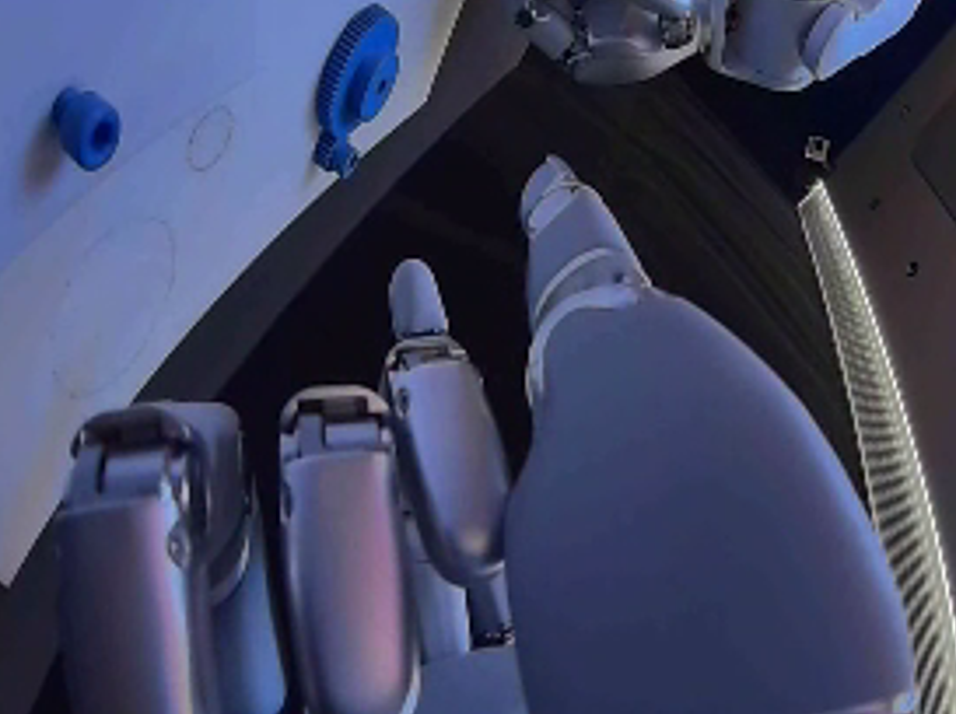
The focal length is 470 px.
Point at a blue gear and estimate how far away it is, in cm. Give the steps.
Position in the image: (362, 68)
Opposite edges: (317, 161), (388, 13)
Span in pixels = √((388 − 317)² + (161 − 13)²) = 164 px
Actual span ≈ 7.5 cm
Depth = focal length × actual span / span in pixels = 470 × 7.5 / 164 = 21.5 cm
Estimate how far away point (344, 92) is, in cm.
21.1
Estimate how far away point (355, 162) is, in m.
0.25
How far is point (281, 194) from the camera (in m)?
0.22
